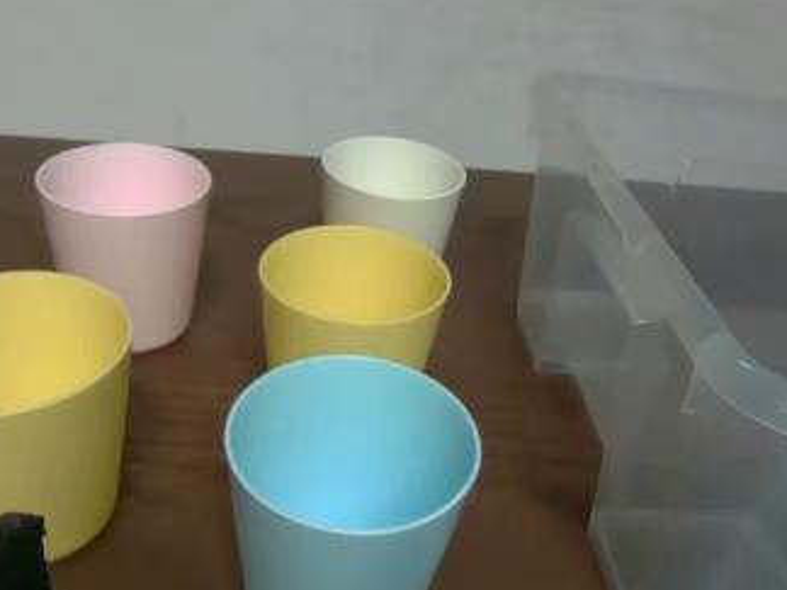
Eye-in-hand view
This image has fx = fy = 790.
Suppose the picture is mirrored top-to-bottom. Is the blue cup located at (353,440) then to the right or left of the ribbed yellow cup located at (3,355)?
right

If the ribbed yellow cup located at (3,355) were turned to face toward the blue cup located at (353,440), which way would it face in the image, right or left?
right

